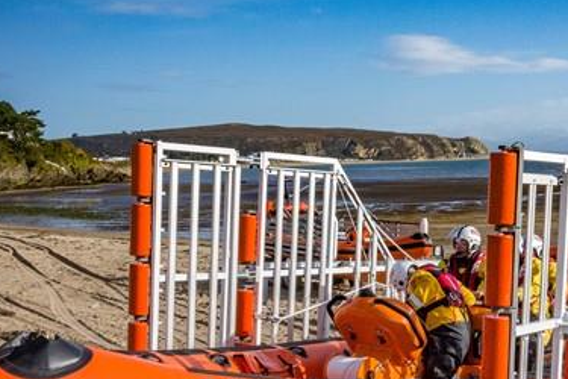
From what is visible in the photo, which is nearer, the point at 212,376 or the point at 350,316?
the point at 212,376

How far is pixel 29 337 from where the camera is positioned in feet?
12.3

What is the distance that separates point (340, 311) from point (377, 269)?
7.60 ft

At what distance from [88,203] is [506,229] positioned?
31.2 meters

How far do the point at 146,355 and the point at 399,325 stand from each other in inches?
57.1

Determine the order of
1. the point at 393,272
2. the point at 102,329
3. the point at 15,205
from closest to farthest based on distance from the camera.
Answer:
the point at 393,272 → the point at 102,329 → the point at 15,205

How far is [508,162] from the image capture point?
3704 mm

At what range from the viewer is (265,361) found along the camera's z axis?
209 inches

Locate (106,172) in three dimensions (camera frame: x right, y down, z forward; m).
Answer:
(-10.93, -0.98, 55.28)

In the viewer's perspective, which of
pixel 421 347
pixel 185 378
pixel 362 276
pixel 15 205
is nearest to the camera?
pixel 185 378

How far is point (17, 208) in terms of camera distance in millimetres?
30863

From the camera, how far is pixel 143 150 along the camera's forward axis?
5572mm

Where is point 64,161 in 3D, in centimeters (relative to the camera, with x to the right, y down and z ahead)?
(-1290, -154, 5297)

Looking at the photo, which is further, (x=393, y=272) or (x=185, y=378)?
(x=393, y=272)

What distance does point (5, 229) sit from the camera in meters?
20.8

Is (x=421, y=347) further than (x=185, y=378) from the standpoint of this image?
Yes

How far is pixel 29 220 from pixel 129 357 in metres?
22.9

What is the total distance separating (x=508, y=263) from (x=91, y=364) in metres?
1.86

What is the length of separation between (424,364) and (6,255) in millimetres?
11704

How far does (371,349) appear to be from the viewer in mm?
5010

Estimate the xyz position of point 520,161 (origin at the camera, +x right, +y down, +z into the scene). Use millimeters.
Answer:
(1048, -126, 3742)

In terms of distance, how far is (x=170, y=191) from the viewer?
5.58 m

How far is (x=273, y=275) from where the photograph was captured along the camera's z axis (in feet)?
20.8
